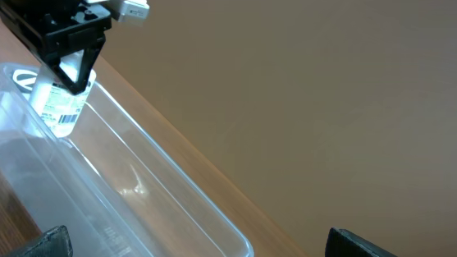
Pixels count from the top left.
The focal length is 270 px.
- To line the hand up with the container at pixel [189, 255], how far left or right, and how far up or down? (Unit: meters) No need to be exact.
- 0.02 meters to the left and 0.22 meters down
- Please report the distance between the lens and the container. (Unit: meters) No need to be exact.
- about 0.37 meters
